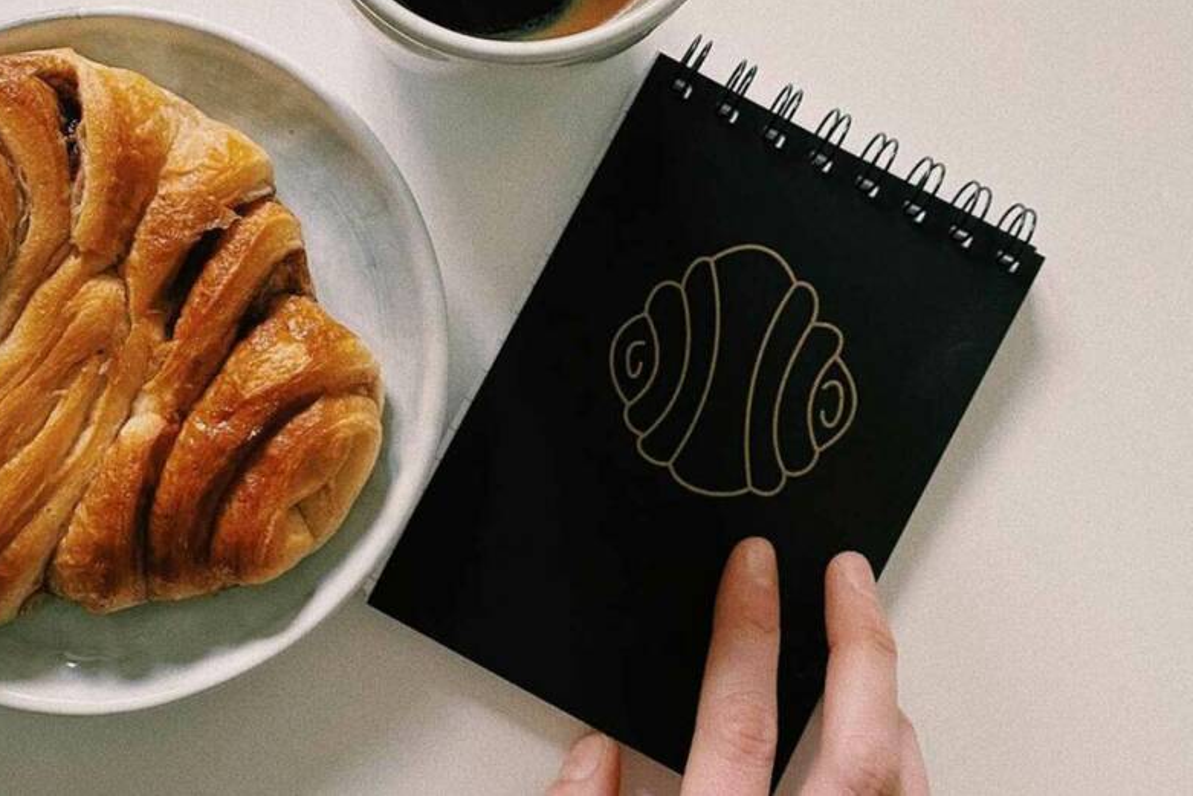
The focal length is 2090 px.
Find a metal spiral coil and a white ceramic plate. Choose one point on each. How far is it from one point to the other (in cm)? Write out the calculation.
Metal spiral coil: at (871, 161), depth: about 52.9 cm
White ceramic plate: at (353, 291), depth: about 50.9 cm
Difference across the image: about 13.4 cm
Depth difference = 52.9 - 50.9 = 2.0 cm
Straight-line distance = sqrt(difference across the image^2 + depth difference^2) = sqrt(13.4^2 + 2.0^2) = 13.5 cm
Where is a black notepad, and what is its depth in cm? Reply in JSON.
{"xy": [708, 404], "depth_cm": 52.4}
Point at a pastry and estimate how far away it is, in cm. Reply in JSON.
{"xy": [29, 344], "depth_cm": 45.8}
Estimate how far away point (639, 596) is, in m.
0.524
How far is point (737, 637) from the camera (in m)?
0.515
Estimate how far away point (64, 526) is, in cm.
46.5
